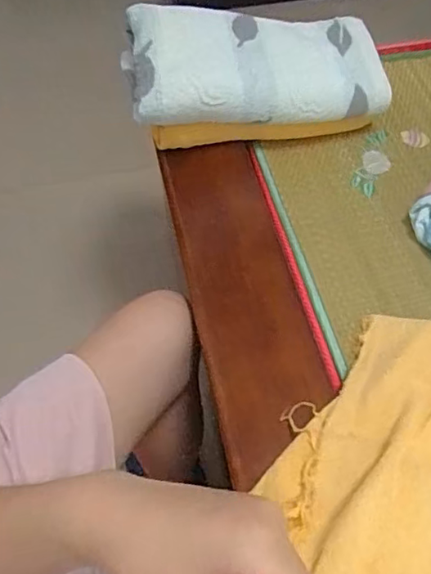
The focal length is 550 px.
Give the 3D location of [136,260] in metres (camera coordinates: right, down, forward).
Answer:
(-0.199, -0.076, 1.452)

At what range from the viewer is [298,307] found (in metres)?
0.590

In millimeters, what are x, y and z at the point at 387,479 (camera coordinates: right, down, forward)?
(142, 155, 470)

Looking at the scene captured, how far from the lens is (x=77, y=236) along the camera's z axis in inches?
56.80

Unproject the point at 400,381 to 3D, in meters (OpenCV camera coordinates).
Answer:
(0.184, 0.091, 0.554)

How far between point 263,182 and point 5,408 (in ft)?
1.265

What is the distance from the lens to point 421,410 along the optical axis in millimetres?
542

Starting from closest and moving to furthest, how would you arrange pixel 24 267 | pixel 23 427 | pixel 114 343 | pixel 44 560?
pixel 44 560, pixel 23 427, pixel 114 343, pixel 24 267

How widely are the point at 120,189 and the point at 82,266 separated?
0.233 m

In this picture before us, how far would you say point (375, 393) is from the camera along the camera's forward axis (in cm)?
54.3

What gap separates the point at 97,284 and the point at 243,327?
3.121 ft

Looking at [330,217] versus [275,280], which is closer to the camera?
[275,280]

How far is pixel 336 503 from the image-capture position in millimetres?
461

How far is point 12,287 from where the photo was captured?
4.923ft

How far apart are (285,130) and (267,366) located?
0.343m

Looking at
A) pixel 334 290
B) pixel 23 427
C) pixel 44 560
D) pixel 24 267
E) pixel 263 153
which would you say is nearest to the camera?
pixel 44 560

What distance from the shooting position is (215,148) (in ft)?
2.400

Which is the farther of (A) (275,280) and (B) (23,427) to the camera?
(A) (275,280)

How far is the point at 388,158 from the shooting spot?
776mm

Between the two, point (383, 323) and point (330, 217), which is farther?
point (330, 217)

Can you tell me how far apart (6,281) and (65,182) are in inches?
11.99

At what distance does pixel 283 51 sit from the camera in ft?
2.287

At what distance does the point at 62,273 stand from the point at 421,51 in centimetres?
102.1
